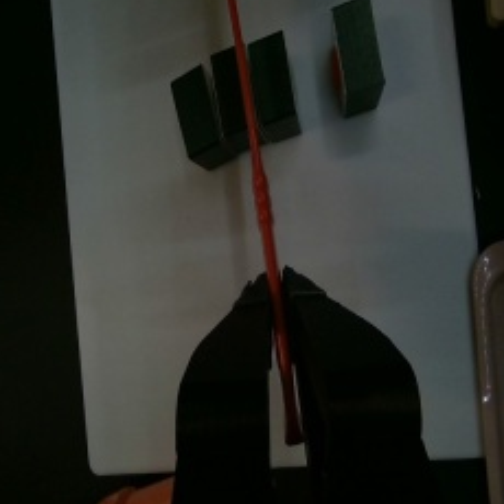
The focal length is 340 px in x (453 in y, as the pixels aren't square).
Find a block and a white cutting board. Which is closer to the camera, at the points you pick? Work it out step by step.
Block: at (358, 62), depth ~ 17.2 cm
White cutting board: at (375, 209), depth ~ 20.0 cm
Comparison: 17.2 < 20.0
Closer to the camera: block
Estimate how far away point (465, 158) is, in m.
0.19
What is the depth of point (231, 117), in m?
0.19
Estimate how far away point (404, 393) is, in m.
0.07
